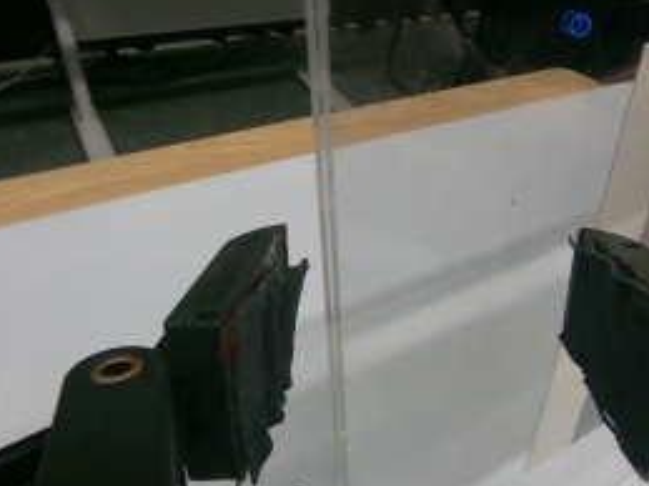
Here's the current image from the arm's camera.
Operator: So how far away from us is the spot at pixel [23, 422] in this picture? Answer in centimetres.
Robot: Close to 25 centimetres.
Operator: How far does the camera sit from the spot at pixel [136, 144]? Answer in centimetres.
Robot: The camera is 171 centimetres from the spot at pixel [136, 144].
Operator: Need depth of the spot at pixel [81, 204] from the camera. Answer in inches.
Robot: The camera is 16 inches from the spot at pixel [81, 204].
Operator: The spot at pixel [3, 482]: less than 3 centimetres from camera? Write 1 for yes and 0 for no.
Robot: 0
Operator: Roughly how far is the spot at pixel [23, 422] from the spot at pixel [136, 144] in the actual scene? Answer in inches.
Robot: Best guess: 62 inches.
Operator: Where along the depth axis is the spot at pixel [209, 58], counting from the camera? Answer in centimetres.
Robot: Depth: 217 centimetres.
